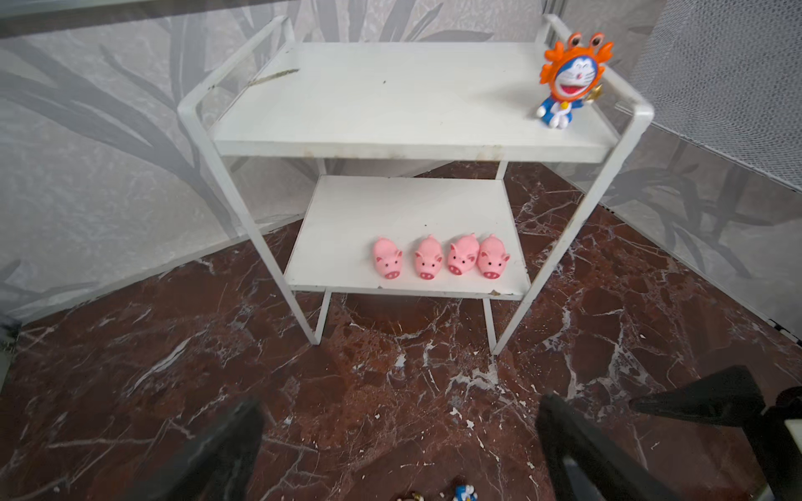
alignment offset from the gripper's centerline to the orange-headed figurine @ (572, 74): 0.112 meters right, 0.101 meters up.
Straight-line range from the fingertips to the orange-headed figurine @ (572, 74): 0.207 meters.
